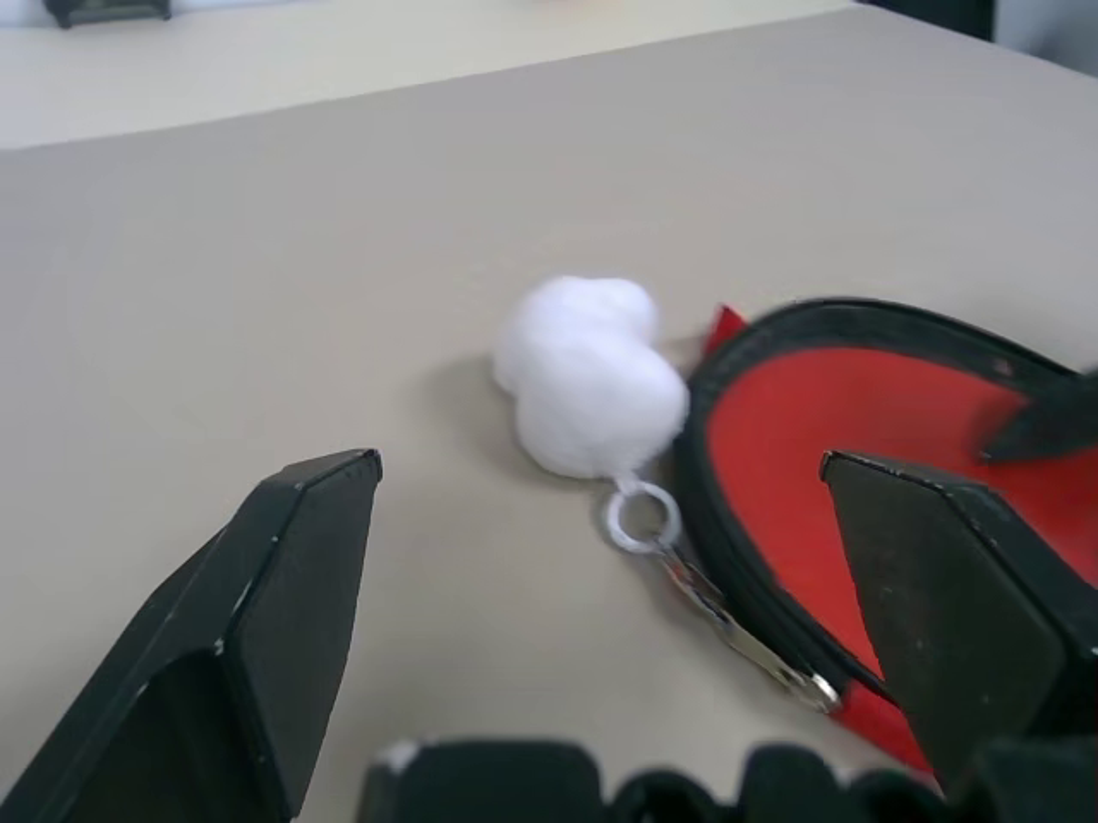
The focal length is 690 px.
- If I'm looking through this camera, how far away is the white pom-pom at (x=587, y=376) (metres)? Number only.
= 0.19
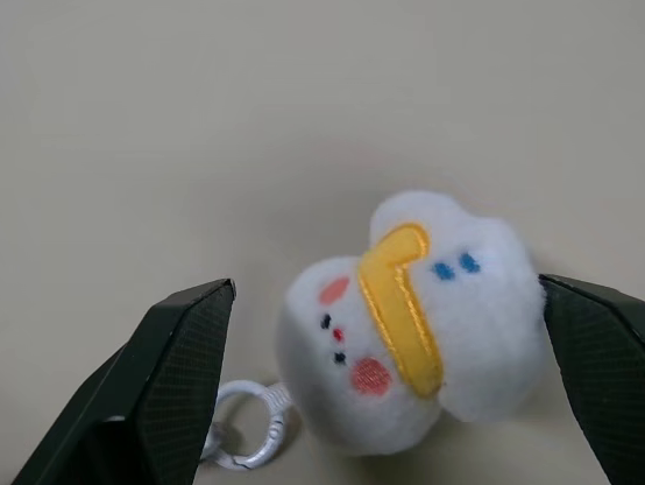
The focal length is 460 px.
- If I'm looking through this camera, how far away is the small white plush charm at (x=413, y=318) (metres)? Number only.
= 0.09
